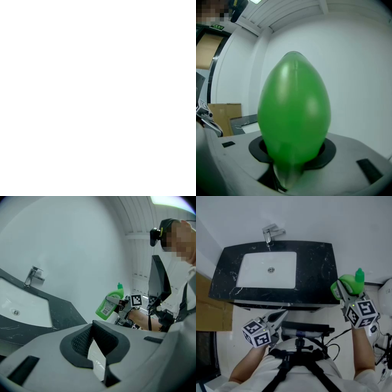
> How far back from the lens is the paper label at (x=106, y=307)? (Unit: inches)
approximately 12.7 in
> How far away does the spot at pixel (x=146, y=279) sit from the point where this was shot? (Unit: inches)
approximately 87.1 in
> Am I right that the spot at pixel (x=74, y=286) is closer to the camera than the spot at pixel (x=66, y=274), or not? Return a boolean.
false
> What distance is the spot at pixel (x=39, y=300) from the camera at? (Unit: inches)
approximately 12.4 in
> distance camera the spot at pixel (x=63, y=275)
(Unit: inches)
approximately 21.1 in
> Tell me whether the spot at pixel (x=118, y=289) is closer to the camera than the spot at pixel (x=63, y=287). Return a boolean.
true
